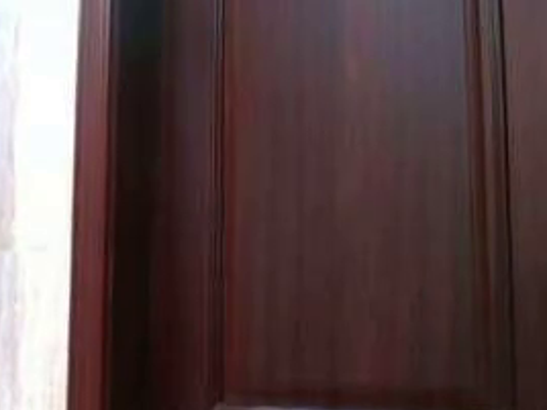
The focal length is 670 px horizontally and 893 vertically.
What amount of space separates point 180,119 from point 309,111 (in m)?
0.231

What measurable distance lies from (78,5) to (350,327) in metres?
0.620

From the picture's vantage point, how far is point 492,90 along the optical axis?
85.1cm

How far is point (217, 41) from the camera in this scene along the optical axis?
107.2cm

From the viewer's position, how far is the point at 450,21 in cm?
89.0

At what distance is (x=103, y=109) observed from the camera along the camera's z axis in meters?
1.021

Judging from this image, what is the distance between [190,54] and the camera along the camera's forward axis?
109.4 cm

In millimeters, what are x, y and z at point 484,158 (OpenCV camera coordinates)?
(254, -42, 844)

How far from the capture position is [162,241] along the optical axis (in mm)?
1070

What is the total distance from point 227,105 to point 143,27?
0.182 metres

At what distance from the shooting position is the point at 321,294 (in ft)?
3.051

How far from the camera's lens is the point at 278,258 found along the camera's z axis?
0.969m

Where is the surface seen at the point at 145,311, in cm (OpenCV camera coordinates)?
(-20.7, 12.8, 104.6)

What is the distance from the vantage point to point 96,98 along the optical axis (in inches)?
40.55

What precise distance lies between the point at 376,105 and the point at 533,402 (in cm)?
34.4

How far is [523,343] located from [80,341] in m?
0.611

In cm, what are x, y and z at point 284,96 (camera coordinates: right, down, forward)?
(1.3, -12.0, 99.8)

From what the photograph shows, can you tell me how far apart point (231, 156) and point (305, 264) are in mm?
182
